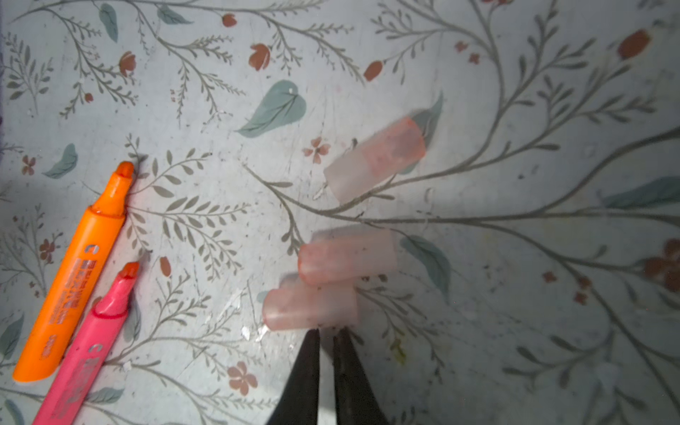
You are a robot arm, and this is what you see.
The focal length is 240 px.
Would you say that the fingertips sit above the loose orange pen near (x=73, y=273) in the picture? No.
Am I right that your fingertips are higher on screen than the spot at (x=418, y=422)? Yes.
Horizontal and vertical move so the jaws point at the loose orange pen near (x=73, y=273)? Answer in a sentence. To aim the arm at the loose orange pen near (x=73, y=273), jog it 12.5 cm to the left and 1.0 cm up.
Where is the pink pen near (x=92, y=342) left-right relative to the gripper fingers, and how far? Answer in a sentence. Relative to the jaws, the side-to-side position of the pink pen near (x=92, y=342) is 11.3 cm to the left.
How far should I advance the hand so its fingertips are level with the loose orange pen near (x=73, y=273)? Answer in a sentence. The axial distance from the jaws to the loose orange pen near (x=73, y=273) is 2.6 cm.
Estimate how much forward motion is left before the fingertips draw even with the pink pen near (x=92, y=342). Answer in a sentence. For the fingertips to be even with the pink pen near (x=92, y=342), the arm must advance 1.1 cm.
